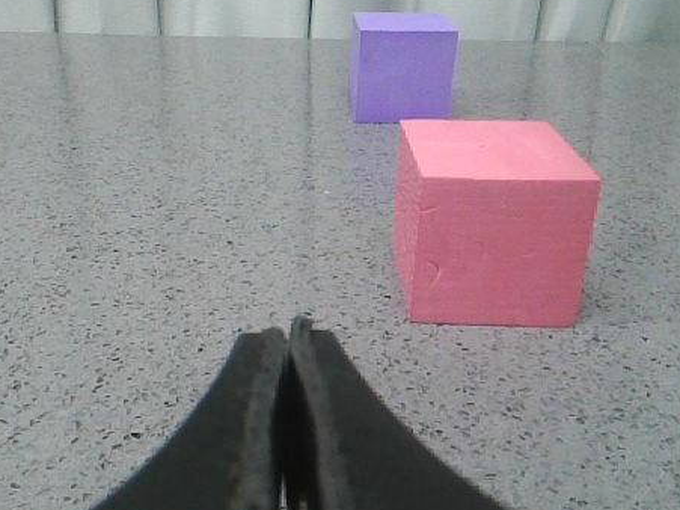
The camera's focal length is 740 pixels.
**Looking from the camera, how much further away is the spot at pixel (58, 248) than the spot at pixel (21, 456)? In centimeters, please.**
10.5 centimetres

**Camera distance of the spot at pixel (142, 364)? In centimeters, please.**
25.0 centimetres

**Measured from the camera, is the spot at pixel (460, 65) farther than the spot at pixel (156, 278)? (Y/N)**
Y

**How far is the spot at pixel (570, 221) from where the picture was taken? In centimeters, please.**
26.0 centimetres

**Please report the distance between the lens and the spot at pixel (6, 278). In centimeters, please.**
29.3 centimetres

